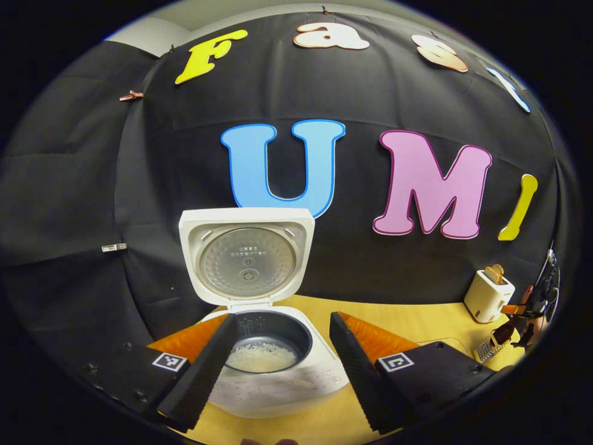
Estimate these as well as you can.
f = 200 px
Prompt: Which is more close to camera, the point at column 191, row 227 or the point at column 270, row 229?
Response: point at column 191, row 227

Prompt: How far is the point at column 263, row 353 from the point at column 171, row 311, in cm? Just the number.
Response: 56

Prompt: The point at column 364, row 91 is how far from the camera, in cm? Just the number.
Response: 38

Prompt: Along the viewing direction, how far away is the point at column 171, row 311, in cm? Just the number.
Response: 64

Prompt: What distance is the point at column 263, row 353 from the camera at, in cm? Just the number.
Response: 35

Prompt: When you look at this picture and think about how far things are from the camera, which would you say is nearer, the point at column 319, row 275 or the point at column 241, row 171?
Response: point at column 241, row 171

